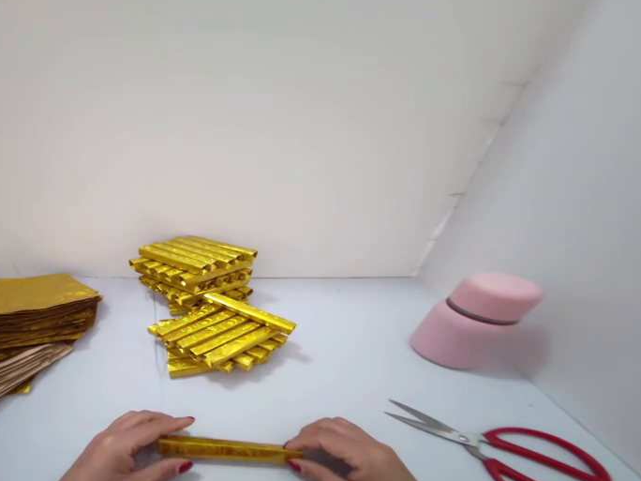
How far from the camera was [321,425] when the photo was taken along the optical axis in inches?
10.67

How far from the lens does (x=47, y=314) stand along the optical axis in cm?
29.1

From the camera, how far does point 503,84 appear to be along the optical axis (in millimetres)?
601

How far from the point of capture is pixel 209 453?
230 millimetres

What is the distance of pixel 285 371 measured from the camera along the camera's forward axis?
37.8 centimetres

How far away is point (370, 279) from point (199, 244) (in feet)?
1.25

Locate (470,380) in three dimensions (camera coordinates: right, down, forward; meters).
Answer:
(0.178, 0.241, 0.459)

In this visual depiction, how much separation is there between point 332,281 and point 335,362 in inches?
10.08

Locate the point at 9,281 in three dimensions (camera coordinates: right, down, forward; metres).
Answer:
(-0.489, 0.082, 0.324)

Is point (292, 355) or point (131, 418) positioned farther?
point (292, 355)

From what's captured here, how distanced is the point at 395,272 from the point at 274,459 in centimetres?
54.8

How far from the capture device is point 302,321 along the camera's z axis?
498 millimetres

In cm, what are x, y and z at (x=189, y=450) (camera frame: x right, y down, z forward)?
(-10.9, 26.0, 22.4)

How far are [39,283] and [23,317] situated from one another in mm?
120

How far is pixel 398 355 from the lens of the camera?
1.538 feet

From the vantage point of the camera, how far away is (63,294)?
337mm

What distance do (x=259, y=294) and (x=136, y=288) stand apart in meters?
0.24

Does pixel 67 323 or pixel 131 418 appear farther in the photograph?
pixel 67 323

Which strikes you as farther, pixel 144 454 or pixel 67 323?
pixel 67 323

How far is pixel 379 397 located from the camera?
38.2cm

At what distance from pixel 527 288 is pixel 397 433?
245 millimetres
